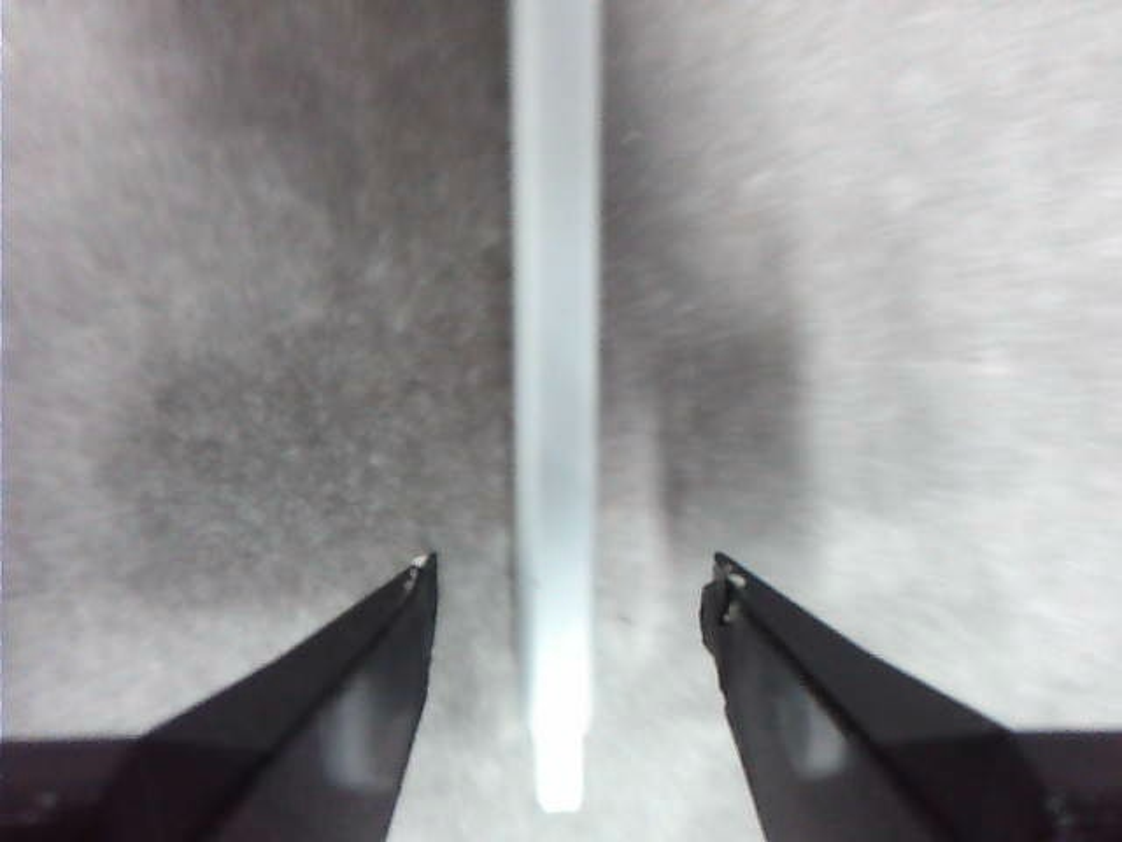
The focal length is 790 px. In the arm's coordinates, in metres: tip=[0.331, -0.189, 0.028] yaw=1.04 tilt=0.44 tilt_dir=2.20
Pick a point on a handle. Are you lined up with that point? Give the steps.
Handle: at (556, 441)
Going straight down, the gripper lands at: (571, 581)
Gap right in the picture ≈ -0.003 m
Gap up in the picture ≈ 0.024 m
Picture right, in the arm's axes = (cos(yaw), sin(yaw)) = (cos(1.04), sin(1.04)) = (0.506, 0.862)
Picture up, in the arm's axes = (-sin(yaw), cos(yaw)) = (-0.862, 0.506)
Move = gap right × picture right + gap up × picture up = -0.003 × (0.506, 0.862) + 0.024 × (-0.862, 0.506) = (-0.022, 0.010) m
Target = tip + move = (0.331, -0.189) + (-0.022, 0.010) = (0.309, -0.179) m
Distance to move = √((-0.022)² + 0.010²) = 0.024 m
Lined up (within 0.02 m)? 0.024 ≥ 0.02, so no
